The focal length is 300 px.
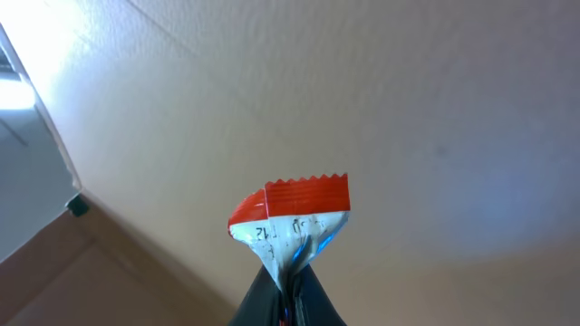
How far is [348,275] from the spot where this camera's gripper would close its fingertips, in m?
0.27

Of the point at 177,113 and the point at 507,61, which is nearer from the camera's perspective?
the point at 507,61

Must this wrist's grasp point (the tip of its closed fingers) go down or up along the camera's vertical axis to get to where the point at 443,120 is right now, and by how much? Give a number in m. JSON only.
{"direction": "up", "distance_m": 0.057}

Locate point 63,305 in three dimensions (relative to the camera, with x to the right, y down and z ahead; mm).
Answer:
(-611, 393, 796)

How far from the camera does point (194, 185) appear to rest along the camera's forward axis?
0.41 m

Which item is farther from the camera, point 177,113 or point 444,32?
point 177,113

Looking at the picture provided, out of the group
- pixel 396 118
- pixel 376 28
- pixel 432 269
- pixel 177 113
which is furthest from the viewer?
pixel 177 113

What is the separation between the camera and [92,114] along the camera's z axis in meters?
0.48

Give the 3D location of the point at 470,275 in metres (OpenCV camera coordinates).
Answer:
(0.144, 0.089, 0.228)

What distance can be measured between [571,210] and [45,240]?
44.06 inches

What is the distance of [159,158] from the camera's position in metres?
0.42

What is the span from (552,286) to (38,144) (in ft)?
9.90

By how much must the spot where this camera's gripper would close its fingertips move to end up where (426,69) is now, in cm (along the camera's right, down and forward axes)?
(7.0, -8.1, 5.2)

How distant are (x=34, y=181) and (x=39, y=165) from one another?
13.2 cm

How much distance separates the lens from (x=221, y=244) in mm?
527

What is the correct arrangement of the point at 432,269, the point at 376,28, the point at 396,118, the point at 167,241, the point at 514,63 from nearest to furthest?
the point at 514,63 → the point at 376,28 → the point at 396,118 → the point at 432,269 → the point at 167,241

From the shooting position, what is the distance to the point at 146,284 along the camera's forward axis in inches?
34.14

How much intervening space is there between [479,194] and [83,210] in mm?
1056

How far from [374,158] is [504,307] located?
16.6cm

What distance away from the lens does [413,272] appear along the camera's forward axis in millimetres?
266

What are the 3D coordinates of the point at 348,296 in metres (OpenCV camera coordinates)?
(0.078, 0.172, 0.374)

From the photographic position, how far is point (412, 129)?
17.2 cm

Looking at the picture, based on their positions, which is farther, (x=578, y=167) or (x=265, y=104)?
(x=265, y=104)

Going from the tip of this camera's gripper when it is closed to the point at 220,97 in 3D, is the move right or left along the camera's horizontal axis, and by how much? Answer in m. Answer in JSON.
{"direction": "left", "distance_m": 0.057}

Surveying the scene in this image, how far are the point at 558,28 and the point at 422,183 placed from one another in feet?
0.35

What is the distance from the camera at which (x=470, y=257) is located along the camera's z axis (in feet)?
0.71

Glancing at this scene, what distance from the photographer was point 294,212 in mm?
70
